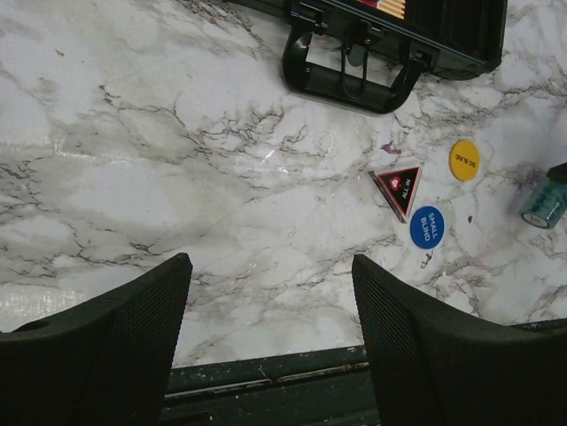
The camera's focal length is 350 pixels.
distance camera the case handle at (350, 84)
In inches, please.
About 12.6 in.

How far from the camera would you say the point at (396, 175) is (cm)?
Looks like 36.5 cm.

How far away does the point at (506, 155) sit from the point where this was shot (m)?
I'd estimate 0.446 m.

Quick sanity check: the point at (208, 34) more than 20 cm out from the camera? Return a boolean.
True

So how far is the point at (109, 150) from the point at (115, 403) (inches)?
8.7 in or so.

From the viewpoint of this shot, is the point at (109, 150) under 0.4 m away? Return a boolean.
True

